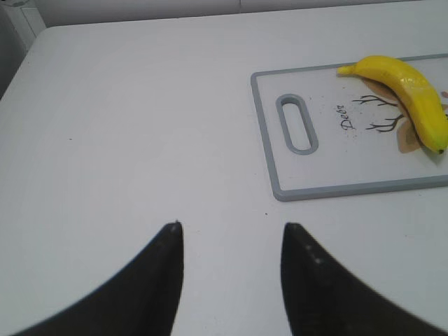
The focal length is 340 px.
> Would the hand remain short of the banana following a 20 cm forward move along its axis? Write 1 for yes and 0 for no.
1
> How far must the arm move sideways so the gripper is aligned with the banana?
Right: 23.5 cm.
